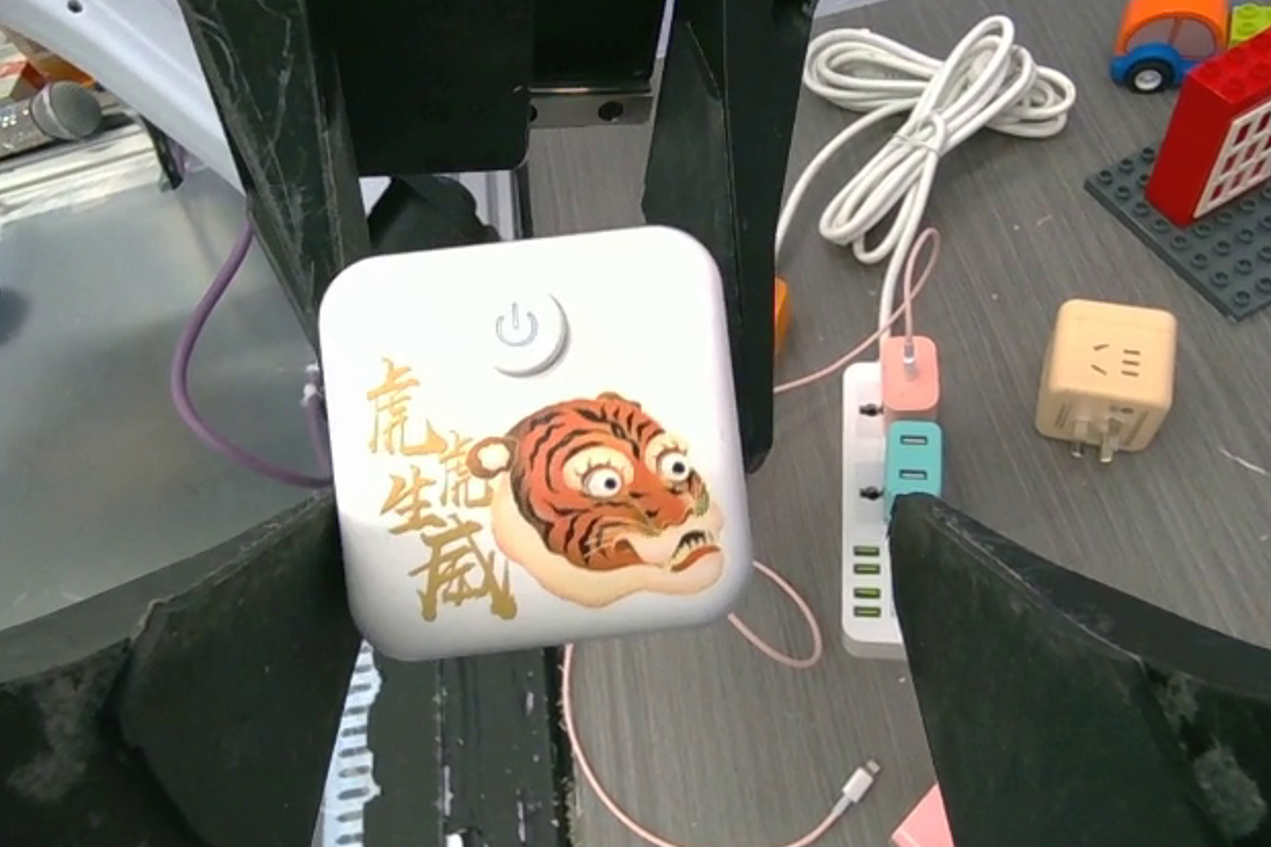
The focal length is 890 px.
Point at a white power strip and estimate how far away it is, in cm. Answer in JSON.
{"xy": [872, 636], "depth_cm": 42.9}
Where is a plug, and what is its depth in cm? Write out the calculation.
Pixel: (1108, 384)
Opposite edges: (1098, 455), (1118, 305)
Apparent span = √((1118 − 1098)² + (455 − 305)²) = 151 px
Real span ≈ 8.1 cm
Distance from the camera = focal length × real span ÷ apparent span = 890 × 8.1 ÷ 151 = 47.7 cm
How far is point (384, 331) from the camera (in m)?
0.12
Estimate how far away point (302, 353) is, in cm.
63.5
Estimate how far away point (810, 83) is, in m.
0.63
